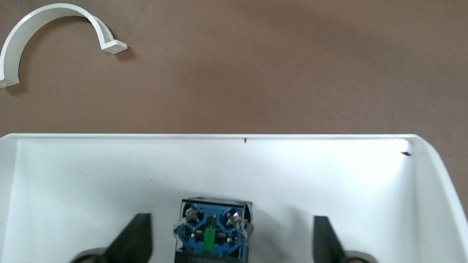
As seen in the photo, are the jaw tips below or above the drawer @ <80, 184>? below
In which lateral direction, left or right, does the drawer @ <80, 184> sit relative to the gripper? left
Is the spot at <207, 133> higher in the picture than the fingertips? yes
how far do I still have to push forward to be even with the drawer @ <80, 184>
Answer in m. 0.040
